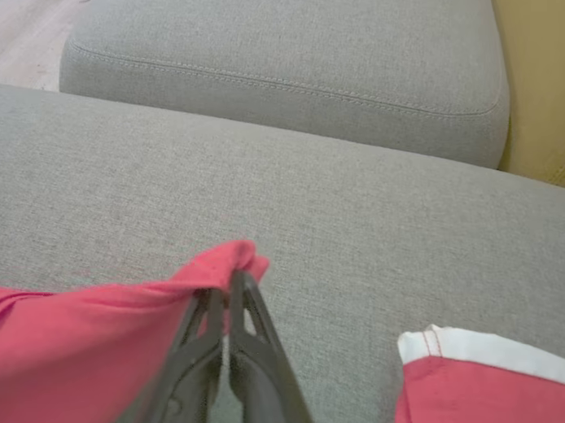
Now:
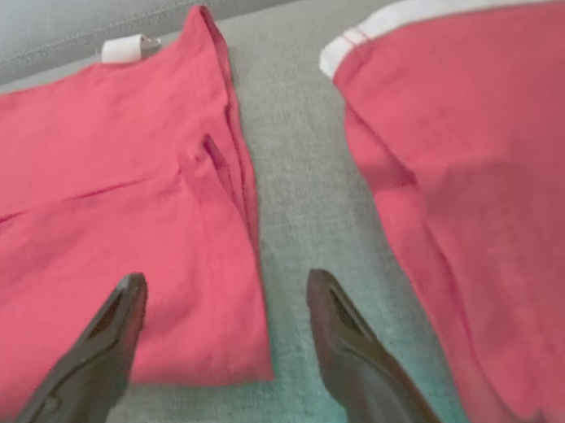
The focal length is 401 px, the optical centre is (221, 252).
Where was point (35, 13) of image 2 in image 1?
[157, 21]
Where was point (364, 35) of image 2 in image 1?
[439, 348]
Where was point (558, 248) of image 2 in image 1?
out of view
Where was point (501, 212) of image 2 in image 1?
out of view
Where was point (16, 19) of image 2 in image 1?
[137, 17]
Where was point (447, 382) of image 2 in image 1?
out of view
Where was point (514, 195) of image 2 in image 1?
out of view
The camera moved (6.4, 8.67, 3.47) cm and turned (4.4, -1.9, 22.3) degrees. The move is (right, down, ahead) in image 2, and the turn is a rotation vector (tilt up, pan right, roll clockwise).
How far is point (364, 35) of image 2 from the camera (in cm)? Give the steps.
Match in image 1: (439, 348)
Lens distortion: small
With the camera's turn undone = (439, 348) rotated by (-4.4, 1.9, -22.3) degrees = (486, 286)
Disparity in y = 286 - 35 = 251 px
Pixels from centre = 286 - 252 = 34 px
Depth = (focal length * move down - pixels from centre * move ahead) / disparity = (401 * 8.67 - 34 * 3.47) / 251 = (3476.67 - 117.98) / 251 = 3358.69 / 251 = 13.4 cm
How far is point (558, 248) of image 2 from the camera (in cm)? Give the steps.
Match in image 1: out of view, so can't triangulate
Estimated depth ≈ 8.6 cm
